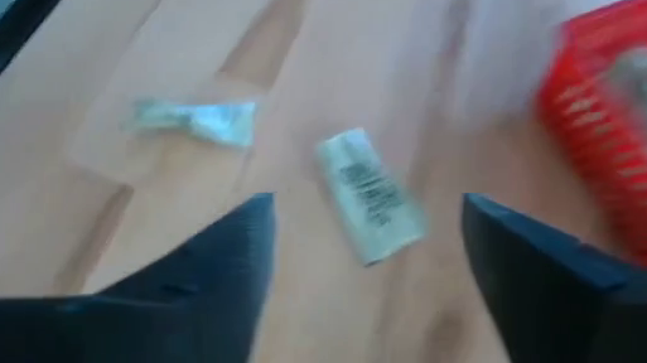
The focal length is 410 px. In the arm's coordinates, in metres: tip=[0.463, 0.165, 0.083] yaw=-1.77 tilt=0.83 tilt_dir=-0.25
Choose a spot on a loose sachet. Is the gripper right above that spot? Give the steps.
Loose sachet: at (367, 211)
Going straight down, the gripper lands at: (346, 266)
Gap right in the picture ≈ 0.010 m
Gap up in the picture ≈ 0.026 m
Picture right, in the arm's axes = (cos(yaw), sin(yaw)) = (cos(-1.77), sin(-1.77)) = (-0.198, -0.980)
Picture up, in the arm's axes = (-sin(yaw), cos(yaw)) = (0.980, -0.198)
Move = gap right * picture right + gap up * picture up = 0.010 * (-0.198, -0.980) + 0.026 * (0.980, -0.198) = (0.024, -0.015) m
New position = tip + move = (0.463, 0.165) + (0.024, -0.015) = (0.487, 0.150) m
Distance to move = sqrt(0.024^2 + (-0.015)^2) = 0.028 m
Lined up (within 0.02 m)? 0.028 >= 0.02, so no
